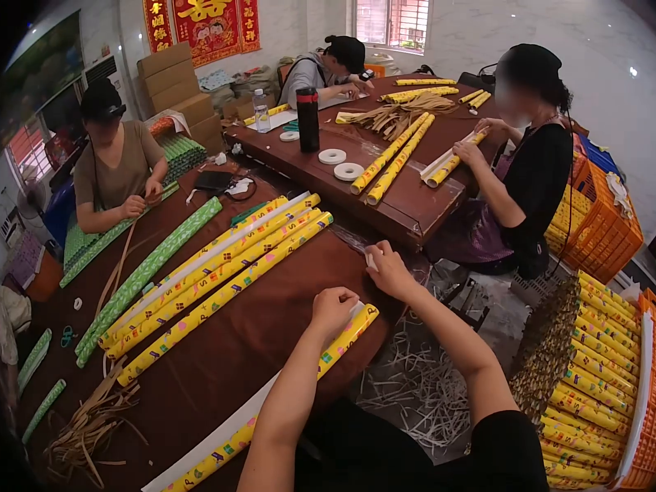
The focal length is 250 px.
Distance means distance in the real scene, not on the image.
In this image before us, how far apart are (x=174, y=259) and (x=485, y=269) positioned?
40.79 inches

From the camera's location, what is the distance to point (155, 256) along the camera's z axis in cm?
59.9

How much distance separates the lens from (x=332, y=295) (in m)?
0.468

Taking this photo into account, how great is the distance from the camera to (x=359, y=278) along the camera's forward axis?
0.546 meters

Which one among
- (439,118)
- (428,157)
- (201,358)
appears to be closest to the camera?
(201,358)

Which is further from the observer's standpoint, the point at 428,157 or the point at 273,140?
the point at 273,140

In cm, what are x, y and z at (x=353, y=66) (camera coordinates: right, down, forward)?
(10.4, -87.7, 100.1)

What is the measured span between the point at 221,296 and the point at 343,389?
0.326 m

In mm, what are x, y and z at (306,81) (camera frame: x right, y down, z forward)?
(-118, -791, 1023)

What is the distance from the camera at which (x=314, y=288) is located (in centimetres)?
53.4

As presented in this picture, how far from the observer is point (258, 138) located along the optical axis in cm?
88.9

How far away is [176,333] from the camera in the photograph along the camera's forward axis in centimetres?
45.3

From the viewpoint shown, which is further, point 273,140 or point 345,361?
point 273,140

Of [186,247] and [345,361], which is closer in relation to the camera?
[345,361]

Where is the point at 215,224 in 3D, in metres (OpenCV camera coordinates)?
(-0.337, -0.063, 0.700)

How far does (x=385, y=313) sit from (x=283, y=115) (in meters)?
0.929

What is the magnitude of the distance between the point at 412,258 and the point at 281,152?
545 millimetres

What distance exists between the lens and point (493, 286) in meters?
0.790

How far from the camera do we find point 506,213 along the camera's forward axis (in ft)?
1.679

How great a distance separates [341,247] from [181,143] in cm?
146.1

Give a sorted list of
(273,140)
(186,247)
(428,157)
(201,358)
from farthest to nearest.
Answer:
(273,140), (428,157), (186,247), (201,358)

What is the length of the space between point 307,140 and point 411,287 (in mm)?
548

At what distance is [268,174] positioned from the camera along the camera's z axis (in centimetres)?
83.3
